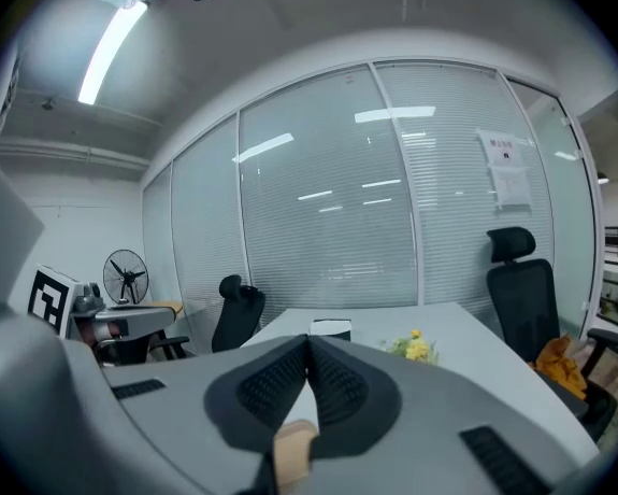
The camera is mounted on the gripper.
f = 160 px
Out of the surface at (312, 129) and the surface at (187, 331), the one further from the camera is the surface at (187, 331).
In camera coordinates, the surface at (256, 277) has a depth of 109.9cm.
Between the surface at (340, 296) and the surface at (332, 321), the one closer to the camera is the surface at (332, 321).
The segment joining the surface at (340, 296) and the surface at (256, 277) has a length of 58.9cm.
